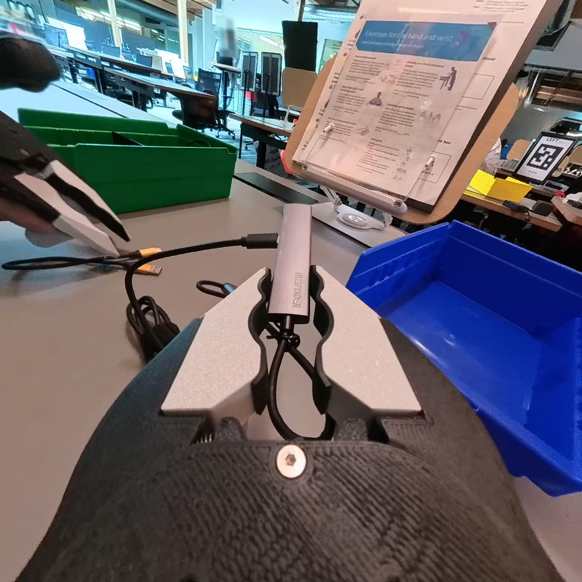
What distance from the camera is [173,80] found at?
4911 millimetres

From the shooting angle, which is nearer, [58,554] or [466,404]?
[58,554]

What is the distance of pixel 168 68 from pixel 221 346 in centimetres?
680.1

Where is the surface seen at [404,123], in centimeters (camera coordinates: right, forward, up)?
(19.4, 41.7, 28.7)

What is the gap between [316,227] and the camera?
1.722 ft

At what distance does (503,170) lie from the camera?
260.9cm

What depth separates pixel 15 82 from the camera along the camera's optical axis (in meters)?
0.19

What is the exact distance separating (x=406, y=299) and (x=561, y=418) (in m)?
0.20

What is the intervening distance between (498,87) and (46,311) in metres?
0.65

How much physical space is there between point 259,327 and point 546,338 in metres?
0.46

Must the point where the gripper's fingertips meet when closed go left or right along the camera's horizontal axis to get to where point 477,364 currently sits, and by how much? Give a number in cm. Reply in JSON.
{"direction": "right", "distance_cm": 22.4}

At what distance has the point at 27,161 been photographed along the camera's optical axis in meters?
0.24

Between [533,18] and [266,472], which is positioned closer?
[266,472]

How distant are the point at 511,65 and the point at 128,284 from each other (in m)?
0.60

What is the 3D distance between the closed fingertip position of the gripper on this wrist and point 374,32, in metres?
0.56

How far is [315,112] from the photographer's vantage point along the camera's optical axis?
0.48m

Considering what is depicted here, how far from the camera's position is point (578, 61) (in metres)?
4.48

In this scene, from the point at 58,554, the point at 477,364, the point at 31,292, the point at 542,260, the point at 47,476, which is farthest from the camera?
the point at 542,260

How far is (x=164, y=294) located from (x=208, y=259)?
9.1 centimetres

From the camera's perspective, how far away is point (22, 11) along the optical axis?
401.7 centimetres

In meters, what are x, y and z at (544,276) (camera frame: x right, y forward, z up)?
(0.355, 0.342, 0.021)

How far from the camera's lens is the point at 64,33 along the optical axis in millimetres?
4293

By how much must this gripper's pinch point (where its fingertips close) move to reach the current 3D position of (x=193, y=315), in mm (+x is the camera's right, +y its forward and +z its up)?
(-106, 112, -41)

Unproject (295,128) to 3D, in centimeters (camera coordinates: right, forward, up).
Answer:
(1.0, 50.2, 33.5)

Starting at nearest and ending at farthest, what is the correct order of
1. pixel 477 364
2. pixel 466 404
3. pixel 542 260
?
1. pixel 466 404
2. pixel 477 364
3. pixel 542 260

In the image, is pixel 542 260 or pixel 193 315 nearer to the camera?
pixel 193 315

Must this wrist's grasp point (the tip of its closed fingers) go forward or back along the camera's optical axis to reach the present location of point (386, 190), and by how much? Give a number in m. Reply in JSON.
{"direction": "forward", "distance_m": 0.269}
